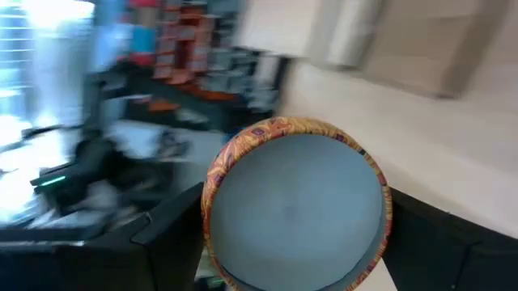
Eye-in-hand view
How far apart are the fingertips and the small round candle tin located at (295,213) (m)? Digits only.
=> 0.023
